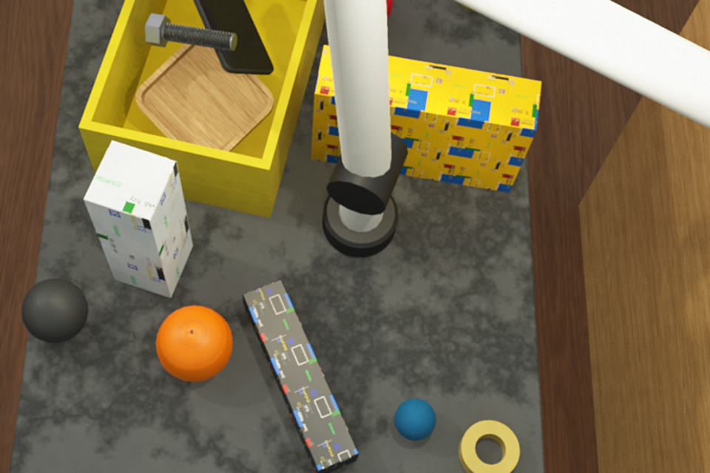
Query: Camera distance of the box at (444, 121)?
A. 70.0 inches B. 44.5 inches
Result: B
Query: Ranking the point at (577, 129) and the point at (146, 49) by distance from the camera, which comes out farther?
A. the point at (577, 129) B. the point at (146, 49)
Result: A
Query: What's the distance to the ball at (415, 419) from the camera position?
A. 64.7 inches B. 43.3 inches
Result: B
Query: Is the point at (227, 149) out past 60 inches from the camera?
A. No B. Yes
Result: A
